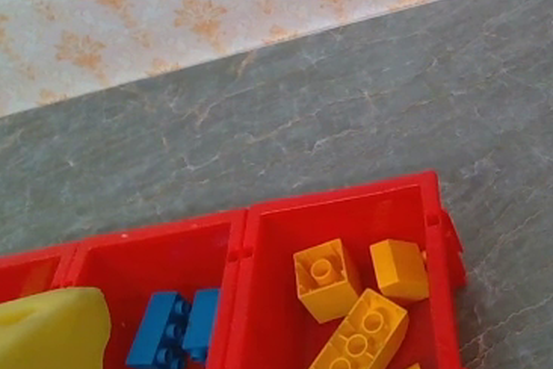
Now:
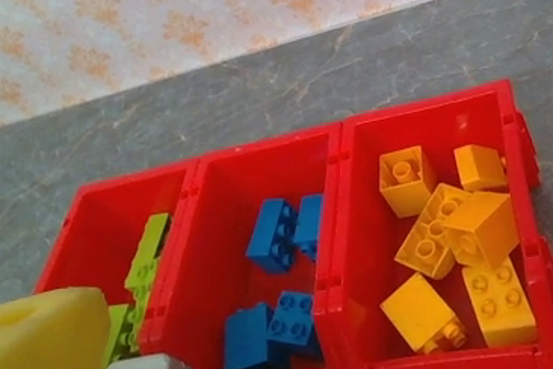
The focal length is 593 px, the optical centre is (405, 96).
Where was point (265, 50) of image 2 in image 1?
[165, 74]
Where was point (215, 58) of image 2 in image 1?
[112, 81]
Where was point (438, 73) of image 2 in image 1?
[340, 97]
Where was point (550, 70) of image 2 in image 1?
[448, 94]
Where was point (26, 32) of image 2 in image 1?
out of view
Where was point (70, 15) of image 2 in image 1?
out of view
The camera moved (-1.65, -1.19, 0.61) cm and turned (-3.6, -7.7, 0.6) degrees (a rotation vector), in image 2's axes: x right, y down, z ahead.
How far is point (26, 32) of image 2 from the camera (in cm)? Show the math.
Same point in image 1: out of view, so can't triangulate
Depth by eye ≈ 67.7 cm
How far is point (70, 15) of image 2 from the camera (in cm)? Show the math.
Same point in image 1: out of view, so can't triangulate
Depth by eye ≈ 65.9 cm
